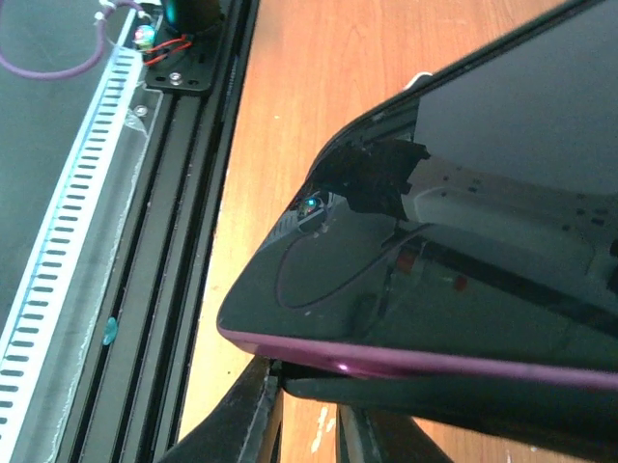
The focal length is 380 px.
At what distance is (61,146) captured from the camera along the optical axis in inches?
14.59

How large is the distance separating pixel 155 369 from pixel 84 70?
0.282 meters

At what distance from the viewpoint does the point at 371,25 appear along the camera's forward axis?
0.458 meters

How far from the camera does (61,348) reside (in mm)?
302

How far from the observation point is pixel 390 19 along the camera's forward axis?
0.464 meters

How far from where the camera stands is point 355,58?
0.437 meters

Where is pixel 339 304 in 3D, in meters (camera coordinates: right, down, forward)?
(0.005, 0.013, 0.064)

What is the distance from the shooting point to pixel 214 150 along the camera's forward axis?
382 mm

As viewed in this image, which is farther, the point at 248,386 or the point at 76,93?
the point at 76,93

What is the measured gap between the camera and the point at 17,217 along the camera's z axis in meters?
0.341

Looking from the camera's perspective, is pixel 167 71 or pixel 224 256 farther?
pixel 167 71

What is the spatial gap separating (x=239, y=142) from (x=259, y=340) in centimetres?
33.6

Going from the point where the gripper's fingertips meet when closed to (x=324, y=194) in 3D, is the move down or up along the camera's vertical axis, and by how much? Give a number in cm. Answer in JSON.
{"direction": "up", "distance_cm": 4.1}

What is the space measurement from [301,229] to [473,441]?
296 mm

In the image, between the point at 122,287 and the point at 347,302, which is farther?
the point at 122,287

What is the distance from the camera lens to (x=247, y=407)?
62 mm

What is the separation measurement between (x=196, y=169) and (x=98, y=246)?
0.113 metres

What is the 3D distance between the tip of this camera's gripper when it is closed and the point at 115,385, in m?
0.268

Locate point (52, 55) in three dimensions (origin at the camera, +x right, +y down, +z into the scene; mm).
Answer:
(-282, -192, 411)

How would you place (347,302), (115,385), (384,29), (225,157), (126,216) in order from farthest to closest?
1. (384,29)
2. (225,157)
3. (126,216)
4. (115,385)
5. (347,302)

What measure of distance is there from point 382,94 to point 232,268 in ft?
0.831

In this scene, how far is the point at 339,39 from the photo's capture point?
447mm

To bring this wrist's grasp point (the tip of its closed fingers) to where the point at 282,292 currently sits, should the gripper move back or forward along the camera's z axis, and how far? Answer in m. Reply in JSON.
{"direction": "back", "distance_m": 0.017}

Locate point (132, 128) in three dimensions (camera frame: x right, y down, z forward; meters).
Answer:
(-0.179, -0.103, 0.382)

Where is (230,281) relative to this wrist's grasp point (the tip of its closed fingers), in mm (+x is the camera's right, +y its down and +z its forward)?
(-70, 13, 237)

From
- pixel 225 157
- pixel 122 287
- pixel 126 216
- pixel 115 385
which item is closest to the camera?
pixel 115 385

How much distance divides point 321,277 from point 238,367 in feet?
0.862
